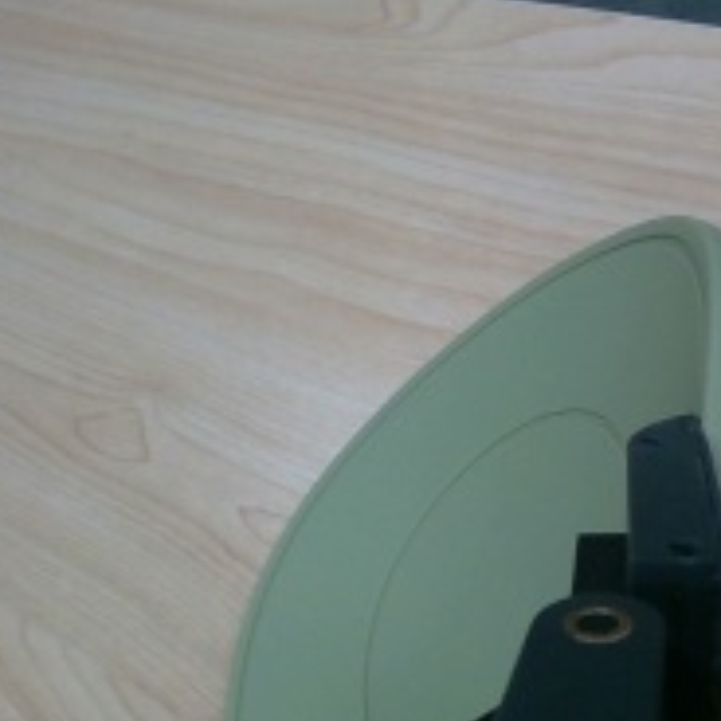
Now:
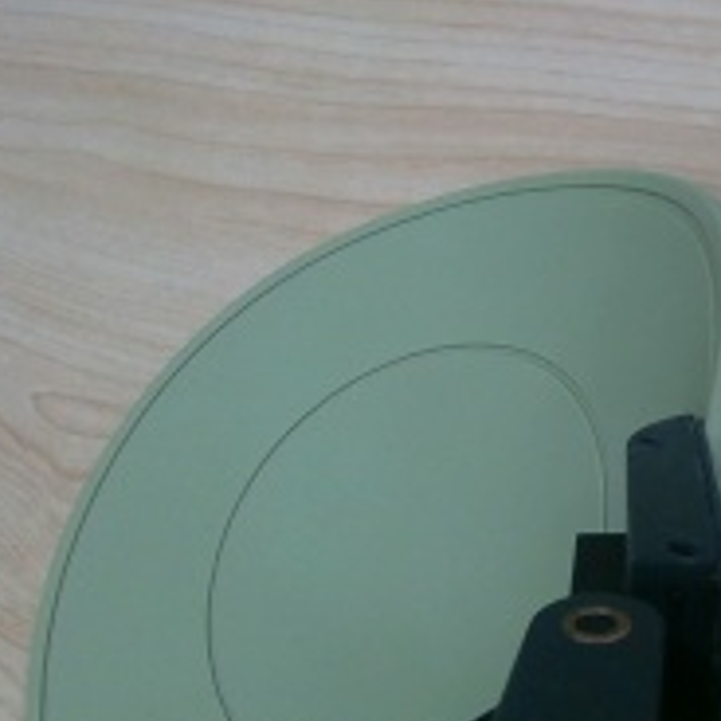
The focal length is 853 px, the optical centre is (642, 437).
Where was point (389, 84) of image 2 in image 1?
[568, 241]
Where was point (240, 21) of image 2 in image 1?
[423, 163]
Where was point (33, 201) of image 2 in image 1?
[230, 319]
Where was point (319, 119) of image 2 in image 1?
[502, 268]
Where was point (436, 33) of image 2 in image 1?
[611, 195]
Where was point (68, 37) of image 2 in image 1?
[258, 160]
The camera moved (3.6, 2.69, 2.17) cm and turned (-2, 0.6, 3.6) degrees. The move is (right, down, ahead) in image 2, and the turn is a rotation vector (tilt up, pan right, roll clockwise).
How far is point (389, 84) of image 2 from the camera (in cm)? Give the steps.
Same point in image 1: (568, 241)
Lens distortion: small
Without the rotation = (568, 241) rotated by (2, -0.6, -3.6) degrees = (545, 215)
Parallax in x = 545 - 389 = 156 px
Pixels from centre = 545 - 642 = -97 px
Depth = (focal length * move right - pixels from centre * move ahead) / parallax = (853 * 3.6 - (-97) * 2.17) / 156 = (3070.8 - (-210.49)) / 156 = 3281.29 / 156 = 21.0 cm
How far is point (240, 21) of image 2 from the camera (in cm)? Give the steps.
Same point in image 1: (423, 163)
Lens distortion: small
Without the rotation = (423, 163) rotated by (2, -0.6, -3.6) degrees = (393, 144)
Parallax in x = 393 - 240 = 153 px
Pixels from centre = 393 - 642 = -249 px
Depth = (focal length * move right - pixels from centre * move ahead) / parallax = (853 * 3.6 - (-249) * 2.17) / 153 = (3070.8 - (-540.33)) / 153 = 3611.13 / 153 = 23.6 cm
